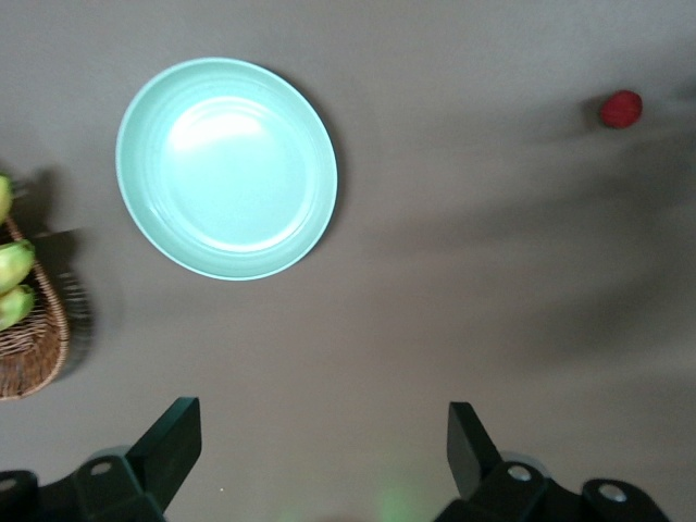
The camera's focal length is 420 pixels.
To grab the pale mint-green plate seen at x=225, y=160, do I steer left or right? left
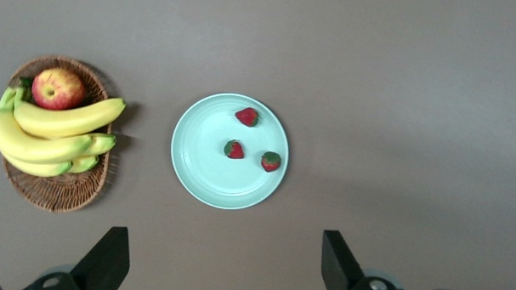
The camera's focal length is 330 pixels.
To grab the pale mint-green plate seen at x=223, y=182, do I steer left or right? left
